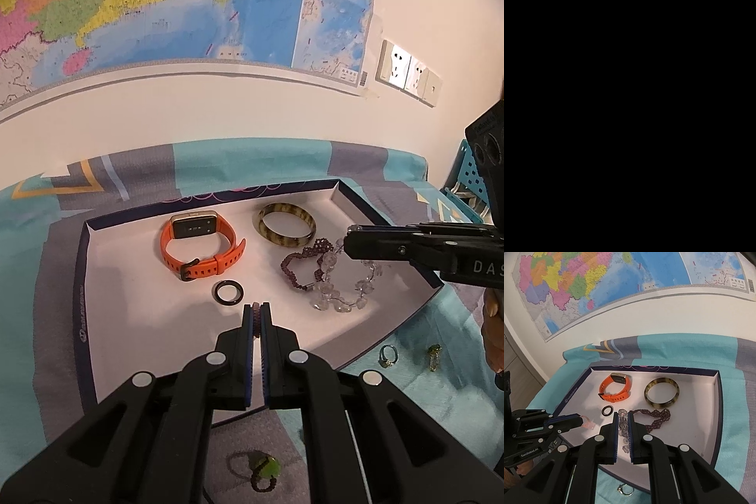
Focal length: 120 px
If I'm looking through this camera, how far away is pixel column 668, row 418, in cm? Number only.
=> 15.7
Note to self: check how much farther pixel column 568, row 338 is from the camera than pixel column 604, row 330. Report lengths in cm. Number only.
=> 11.4
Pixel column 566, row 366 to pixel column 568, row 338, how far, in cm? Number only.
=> 12.7
